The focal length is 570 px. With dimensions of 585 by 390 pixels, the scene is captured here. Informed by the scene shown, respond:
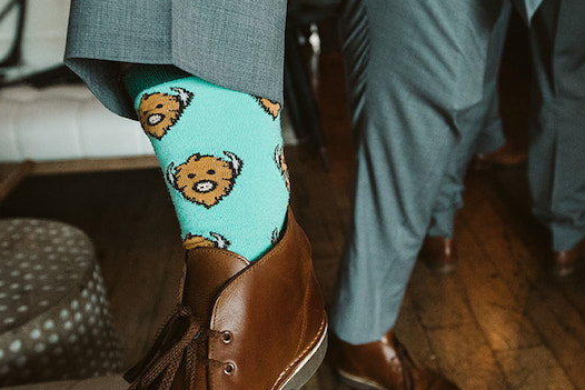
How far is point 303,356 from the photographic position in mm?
561

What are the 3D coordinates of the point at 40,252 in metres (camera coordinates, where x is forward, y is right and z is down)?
(1.04, -0.42, 0.10)

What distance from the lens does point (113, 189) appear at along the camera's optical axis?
2209 millimetres

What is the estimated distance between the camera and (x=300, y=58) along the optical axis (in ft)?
6.16

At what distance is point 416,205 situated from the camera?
86 centimetres

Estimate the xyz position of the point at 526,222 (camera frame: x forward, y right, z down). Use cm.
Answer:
(161, 71, 8)

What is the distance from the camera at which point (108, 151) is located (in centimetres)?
180

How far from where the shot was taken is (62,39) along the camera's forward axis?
94.8 inches

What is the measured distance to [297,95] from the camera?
1947 mm

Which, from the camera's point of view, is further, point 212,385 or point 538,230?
point 538,230

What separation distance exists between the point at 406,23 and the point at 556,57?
0.68m

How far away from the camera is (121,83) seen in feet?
1.69

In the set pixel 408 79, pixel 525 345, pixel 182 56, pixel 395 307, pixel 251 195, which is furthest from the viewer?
pixel 525 345

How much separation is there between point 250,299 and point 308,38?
1.94m

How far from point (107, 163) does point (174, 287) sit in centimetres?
51

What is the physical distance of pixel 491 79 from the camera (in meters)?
1.41

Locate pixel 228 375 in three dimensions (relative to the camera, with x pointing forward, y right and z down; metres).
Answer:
(0.48, -0.05, 0.15)

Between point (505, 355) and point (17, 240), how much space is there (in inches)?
38.0

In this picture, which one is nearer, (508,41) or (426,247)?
(426,247)

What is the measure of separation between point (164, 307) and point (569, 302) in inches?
38.5

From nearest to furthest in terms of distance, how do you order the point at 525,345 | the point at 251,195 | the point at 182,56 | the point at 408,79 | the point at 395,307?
the point at 182,56 < the point at 251,195 < the point at 408,79 < the point at 395,307 < the point at 525,345

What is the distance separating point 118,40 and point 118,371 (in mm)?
803
